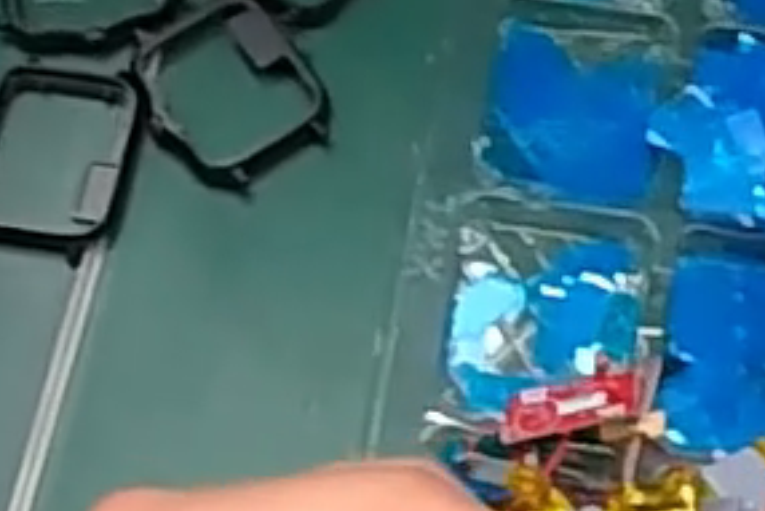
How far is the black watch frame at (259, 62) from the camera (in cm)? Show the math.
Edges: (177, 15), (278, 162)
Physical size ≈ 4.2 cm
Apparent size = √((278 - 177)² + (162 - 15)²) = 178 px
Focal length ≈ 1570 px
Depth = focal length · physical size / apparent size = 1570 · 4.2 / 178 = 37.0 cm
